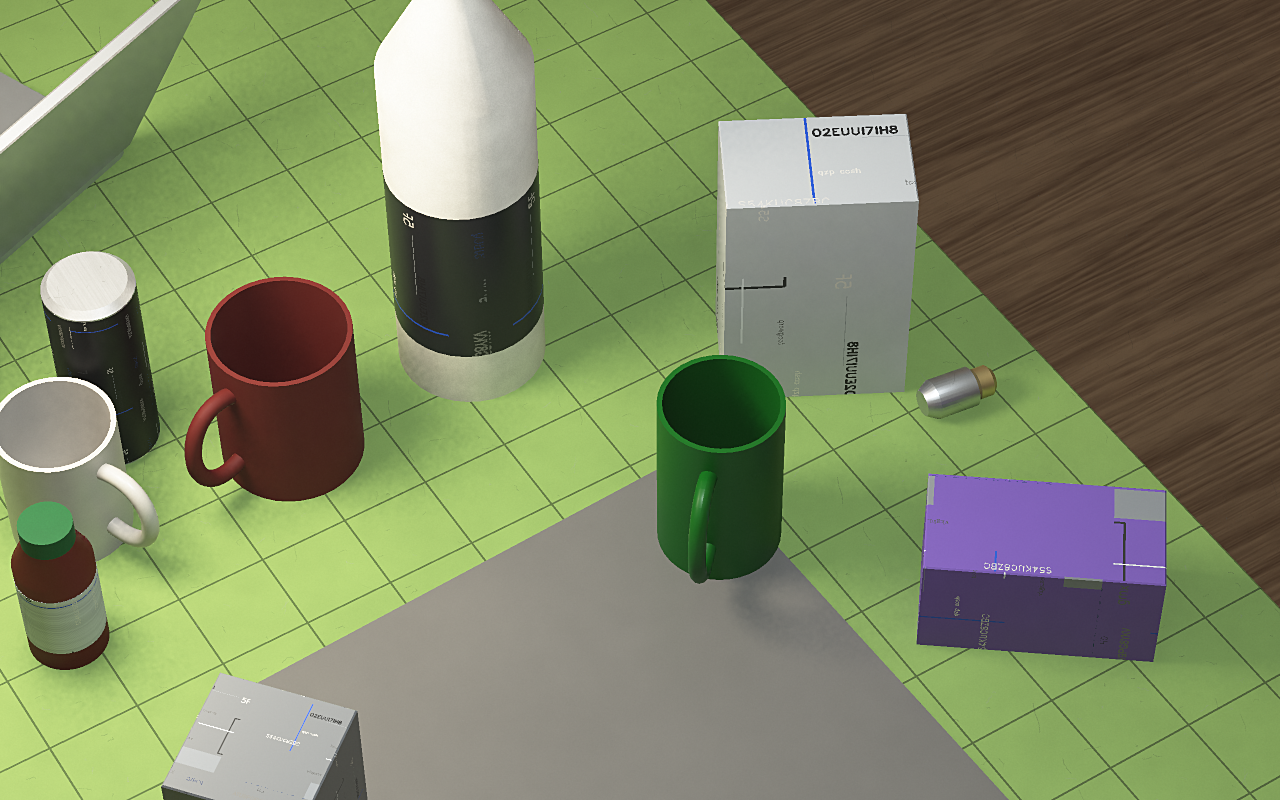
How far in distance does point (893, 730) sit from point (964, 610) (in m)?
0.08

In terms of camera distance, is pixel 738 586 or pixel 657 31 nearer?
pixel 738 586

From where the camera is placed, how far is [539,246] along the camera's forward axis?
6.665 ft

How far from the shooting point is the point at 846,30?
3.46 metres

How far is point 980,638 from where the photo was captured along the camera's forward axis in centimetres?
195.2

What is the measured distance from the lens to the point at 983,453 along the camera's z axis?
2.05 metres

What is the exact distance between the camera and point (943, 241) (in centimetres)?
327.1

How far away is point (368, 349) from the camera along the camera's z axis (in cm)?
210.9

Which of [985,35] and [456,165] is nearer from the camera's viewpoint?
[456,165]

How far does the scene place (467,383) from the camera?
2.07 m

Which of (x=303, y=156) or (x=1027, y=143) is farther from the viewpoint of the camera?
(x=1027, y=143)

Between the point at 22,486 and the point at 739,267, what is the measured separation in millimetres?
419

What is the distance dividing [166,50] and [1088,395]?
1.28m

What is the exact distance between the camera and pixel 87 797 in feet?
6.23

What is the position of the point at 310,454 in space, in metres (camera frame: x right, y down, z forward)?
(-0.187, 0.031, 2.006)

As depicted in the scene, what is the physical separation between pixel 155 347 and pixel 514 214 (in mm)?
266

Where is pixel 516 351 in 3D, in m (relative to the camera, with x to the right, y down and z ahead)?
(-0.072, -0.028, 2.064)

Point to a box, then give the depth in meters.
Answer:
(1042, 567), 1.909 meters
